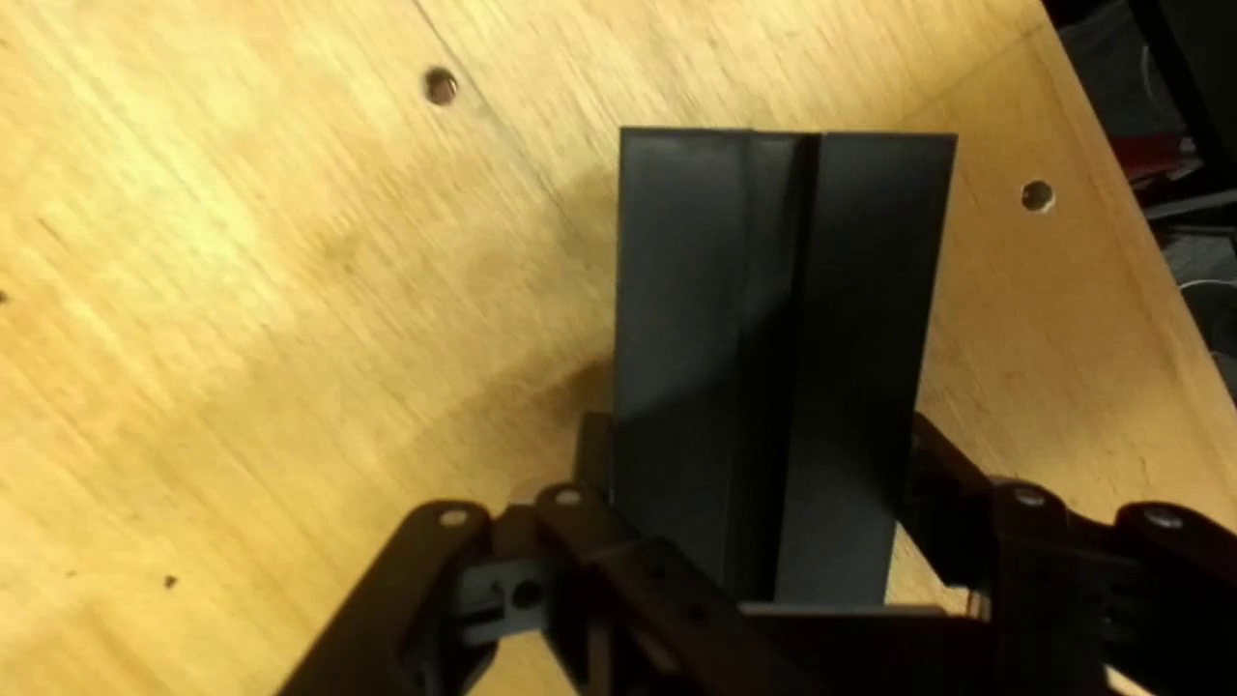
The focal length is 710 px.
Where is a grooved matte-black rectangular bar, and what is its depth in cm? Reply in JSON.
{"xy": [870, 249], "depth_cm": 13.2}
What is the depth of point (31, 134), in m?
0.185
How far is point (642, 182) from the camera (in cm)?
13.0
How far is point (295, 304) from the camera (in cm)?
20.0
